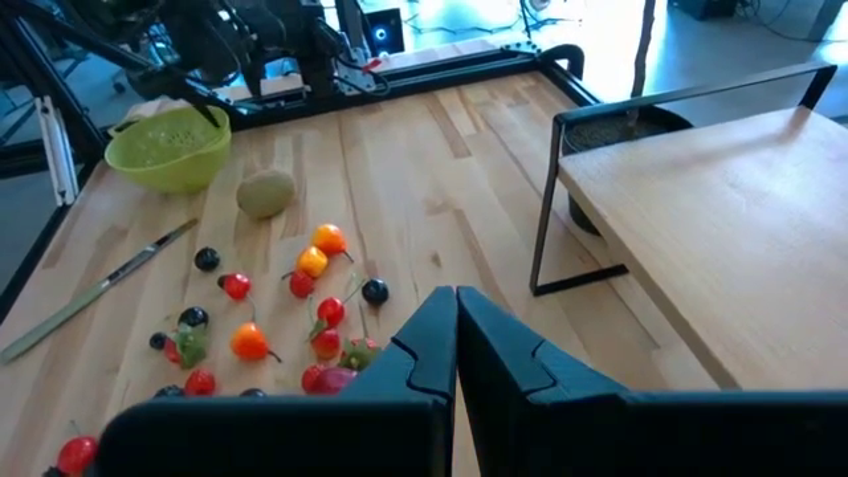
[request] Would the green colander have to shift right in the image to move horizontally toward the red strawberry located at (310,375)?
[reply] Yes
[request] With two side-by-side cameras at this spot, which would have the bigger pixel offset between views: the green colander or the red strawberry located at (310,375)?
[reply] The red strawberry
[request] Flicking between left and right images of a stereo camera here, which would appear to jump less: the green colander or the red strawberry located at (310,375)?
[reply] The green colander
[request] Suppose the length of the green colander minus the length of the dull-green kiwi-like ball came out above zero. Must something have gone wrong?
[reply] No
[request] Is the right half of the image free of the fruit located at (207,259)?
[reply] Yes
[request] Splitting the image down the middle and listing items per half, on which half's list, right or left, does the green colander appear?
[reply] Left
